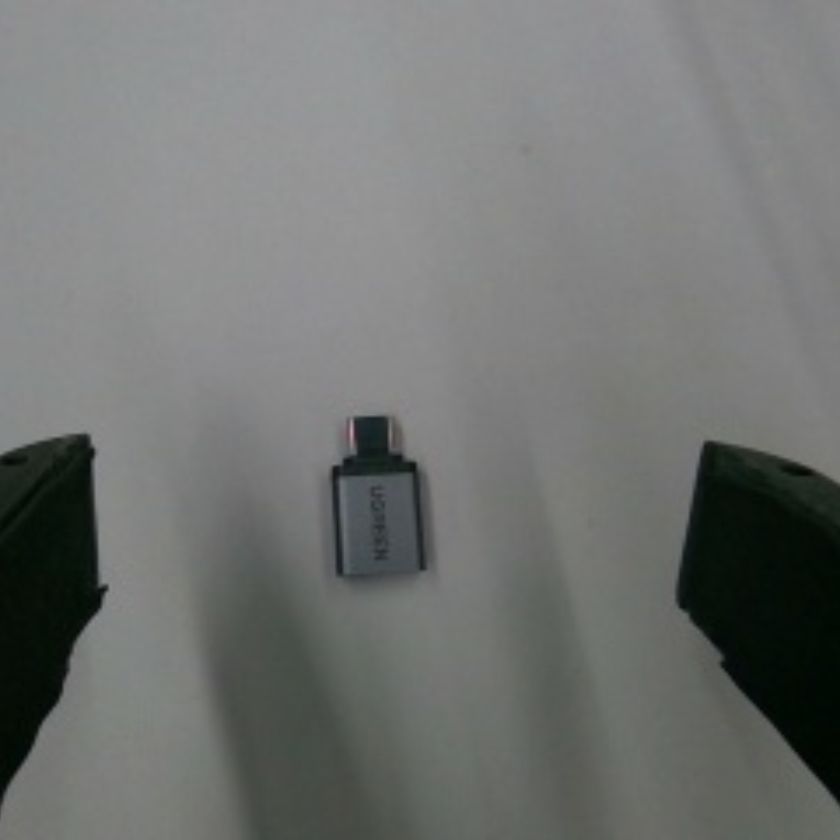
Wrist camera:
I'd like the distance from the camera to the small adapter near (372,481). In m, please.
In this image, the depth of the small adapter near (372,481) is roughly 0.126 meters.
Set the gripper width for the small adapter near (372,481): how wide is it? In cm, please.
The physical width of the small adapter near (372,481) comes out to 1.4 centimeters.
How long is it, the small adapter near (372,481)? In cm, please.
The longest side of the small adapter near (372,481) is approximately 2.6 centimeters.
